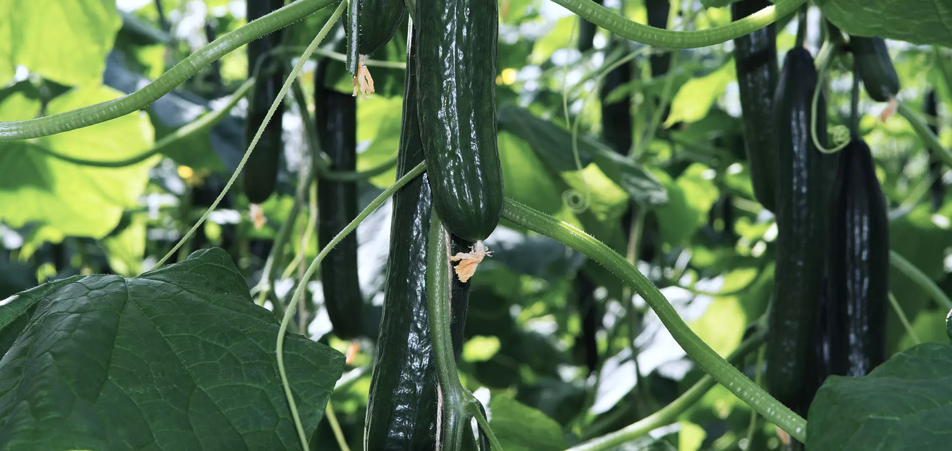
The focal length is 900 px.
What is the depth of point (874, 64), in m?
1.03
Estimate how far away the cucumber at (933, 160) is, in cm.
260.4
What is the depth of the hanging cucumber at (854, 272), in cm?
101.1
